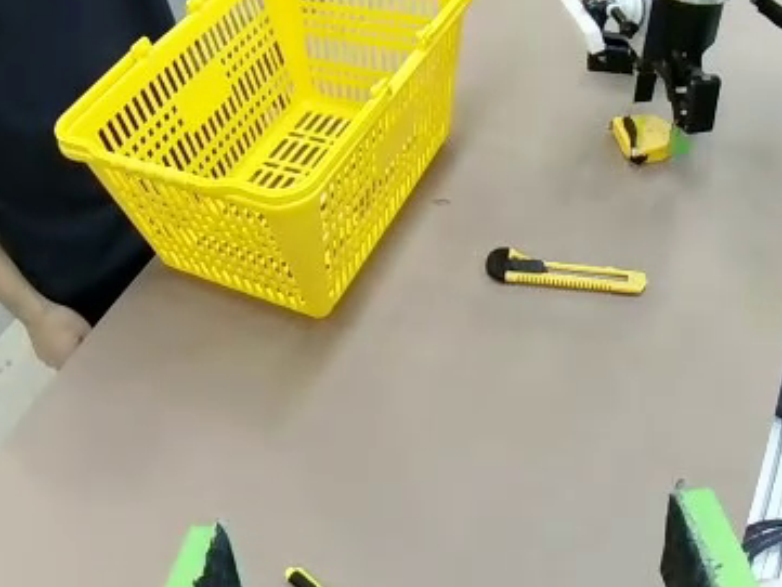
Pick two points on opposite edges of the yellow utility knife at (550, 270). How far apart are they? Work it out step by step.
Actual size ≈ 14.7 cm
Edges: (486, 262), (647, 282)
Apparent size = √((647 − 486)² + (282 − 262)²) = 162 px
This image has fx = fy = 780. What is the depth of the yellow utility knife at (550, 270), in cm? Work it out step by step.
Distance from the camera = focal length × actual size ÷ apparent size = 780 × 14.7 ÷ 162 = 70.8 cm
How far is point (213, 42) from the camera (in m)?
0.74
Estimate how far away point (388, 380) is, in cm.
64.6
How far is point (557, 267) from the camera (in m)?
0.69
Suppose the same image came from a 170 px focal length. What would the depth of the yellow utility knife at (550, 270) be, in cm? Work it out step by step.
Distance from the camera = focal length × actual size ÷ apparent size = 170 × 14.7 ÷ 162 = 15.4 cm
